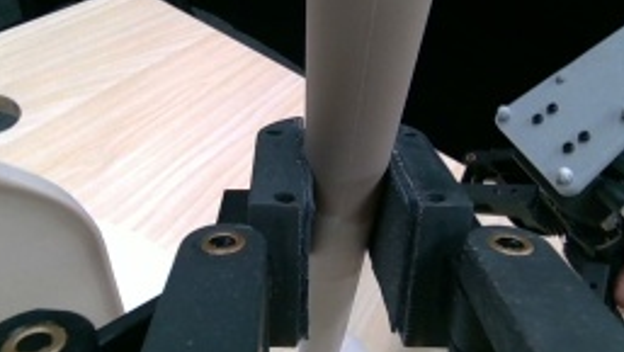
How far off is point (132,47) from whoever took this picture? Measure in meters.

About 0.517 meters

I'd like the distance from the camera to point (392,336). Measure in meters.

About 0.358 meters

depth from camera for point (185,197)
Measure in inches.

About 15.6 inches

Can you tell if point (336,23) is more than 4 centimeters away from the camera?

Yes

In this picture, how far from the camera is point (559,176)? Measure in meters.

About 0.204 meters

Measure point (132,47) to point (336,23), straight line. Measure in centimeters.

About 49.3 centimeters

